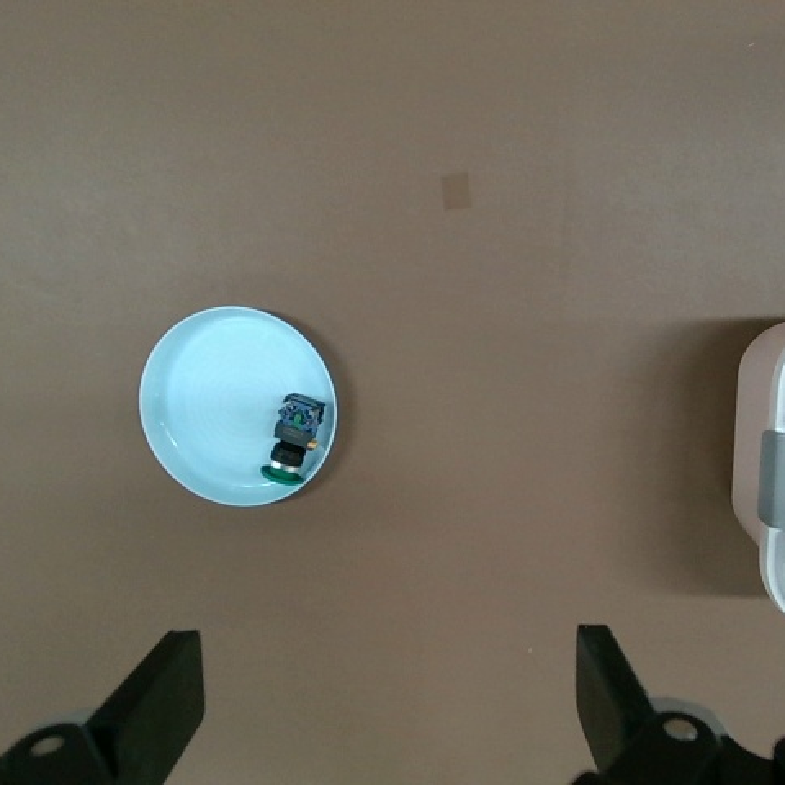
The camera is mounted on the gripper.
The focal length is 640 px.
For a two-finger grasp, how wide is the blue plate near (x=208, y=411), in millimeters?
Around 184mm.

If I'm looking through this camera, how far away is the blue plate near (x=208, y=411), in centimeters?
Around 59.3cm.

